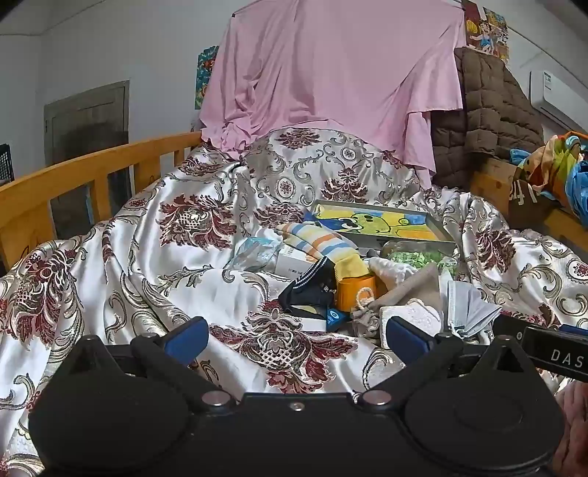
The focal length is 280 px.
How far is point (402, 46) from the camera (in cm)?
102.9
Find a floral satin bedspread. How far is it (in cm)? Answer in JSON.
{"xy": [176, 279], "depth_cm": 34.7}
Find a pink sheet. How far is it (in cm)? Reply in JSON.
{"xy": [331, 73], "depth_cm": 112.9}
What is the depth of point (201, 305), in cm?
34.2
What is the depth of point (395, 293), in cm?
32.9
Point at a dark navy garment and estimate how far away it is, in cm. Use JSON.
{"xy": [309, 292], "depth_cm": 39.5}
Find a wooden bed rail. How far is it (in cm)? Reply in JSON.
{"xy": [92, 173], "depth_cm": 42.9}
